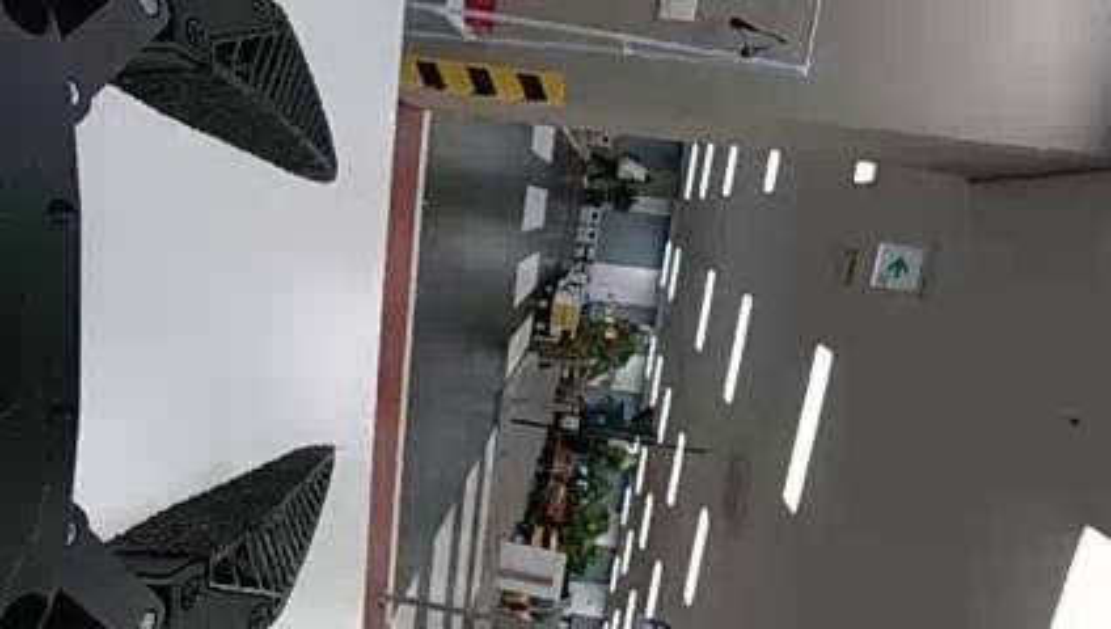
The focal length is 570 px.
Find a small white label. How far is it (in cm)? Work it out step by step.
Location: (900, 258)
Edges: (876, 263), (922, 271)
Size in the image = √((922 − 876)² + (271 − 263)²) = 47 px
Physical size ≈ 23.6 cm
Depth = focal length × physical size / size in the image = 570 × 23.6 / 47 = 286.2 cm
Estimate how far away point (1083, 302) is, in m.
2.019
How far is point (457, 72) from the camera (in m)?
2.073
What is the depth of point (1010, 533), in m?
2.228
